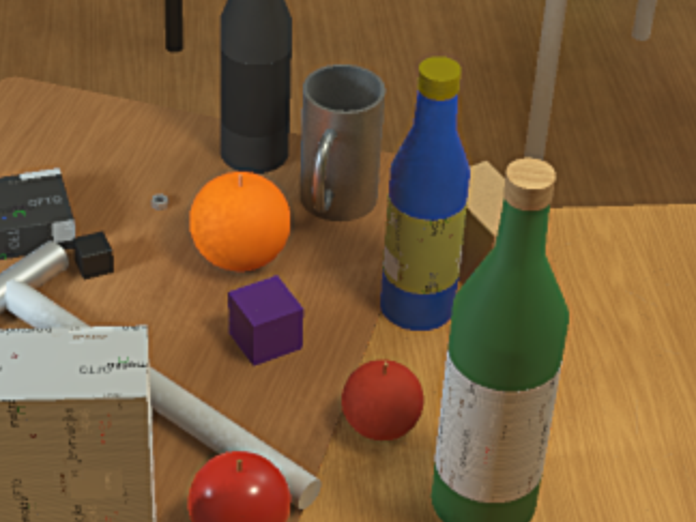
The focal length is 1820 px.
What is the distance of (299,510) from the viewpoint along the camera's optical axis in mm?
1291

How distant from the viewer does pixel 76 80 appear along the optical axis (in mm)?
2707

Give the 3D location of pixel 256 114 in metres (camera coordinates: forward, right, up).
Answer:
(1.528, -0.077, 0.122)

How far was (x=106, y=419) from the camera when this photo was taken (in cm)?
108.6

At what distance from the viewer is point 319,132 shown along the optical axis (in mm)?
1472

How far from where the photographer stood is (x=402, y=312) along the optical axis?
142.4 centimetres

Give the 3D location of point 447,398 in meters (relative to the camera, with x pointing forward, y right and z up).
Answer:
(1.221, 0.067, -0.092)

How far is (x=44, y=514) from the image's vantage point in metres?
1.139

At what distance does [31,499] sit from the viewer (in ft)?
3.703

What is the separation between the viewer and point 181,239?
1.503 metres

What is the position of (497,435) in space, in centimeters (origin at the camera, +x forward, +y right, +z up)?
(120.8, 9.9, -11.6)

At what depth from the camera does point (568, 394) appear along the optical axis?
1.392 meters
